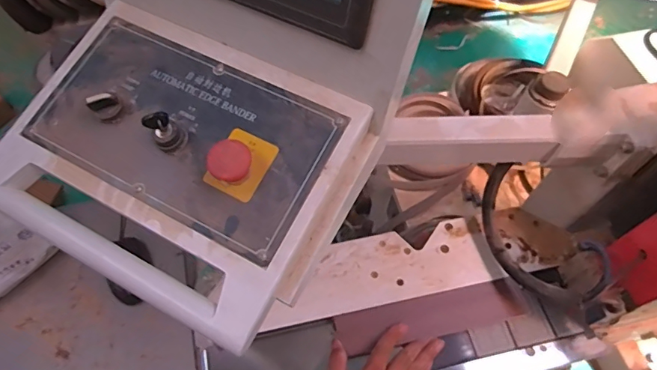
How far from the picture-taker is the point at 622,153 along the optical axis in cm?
62.4

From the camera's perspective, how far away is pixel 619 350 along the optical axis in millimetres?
799

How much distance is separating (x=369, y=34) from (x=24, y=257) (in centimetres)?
63.3

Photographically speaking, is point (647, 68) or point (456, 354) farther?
point (647, 68)

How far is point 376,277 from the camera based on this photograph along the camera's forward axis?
0.693 m

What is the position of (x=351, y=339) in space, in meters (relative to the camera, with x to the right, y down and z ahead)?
(0.032, 0.221, 0.655)

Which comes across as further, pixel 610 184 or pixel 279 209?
pixel 610 184

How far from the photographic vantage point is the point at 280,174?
1.365 ft

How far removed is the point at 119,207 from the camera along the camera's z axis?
1.365 ft

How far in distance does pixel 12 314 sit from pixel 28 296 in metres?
0.033

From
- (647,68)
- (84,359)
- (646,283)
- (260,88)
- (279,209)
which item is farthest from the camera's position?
(647,68)

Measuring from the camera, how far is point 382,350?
618mm

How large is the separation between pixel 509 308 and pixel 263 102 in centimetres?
49.0

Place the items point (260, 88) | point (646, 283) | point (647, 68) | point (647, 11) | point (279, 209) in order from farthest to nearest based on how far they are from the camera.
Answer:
point (647, 11) > point (647, 68) > point (646, 283) > point (260, 88) > point (279, 209)

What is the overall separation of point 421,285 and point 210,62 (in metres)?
0.442

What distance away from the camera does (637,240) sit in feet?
1.845

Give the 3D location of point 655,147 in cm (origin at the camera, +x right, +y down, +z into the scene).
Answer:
(42.2, -4.9, 60.3)

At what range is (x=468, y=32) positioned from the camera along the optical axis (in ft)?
7.424

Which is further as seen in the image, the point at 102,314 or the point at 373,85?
the point at 102,314

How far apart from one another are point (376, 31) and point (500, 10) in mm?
2159

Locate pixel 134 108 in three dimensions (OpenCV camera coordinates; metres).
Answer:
(-0.193, -0.076, 0.447)

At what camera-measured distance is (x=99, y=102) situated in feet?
1.427

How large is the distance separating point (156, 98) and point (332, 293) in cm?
38.1
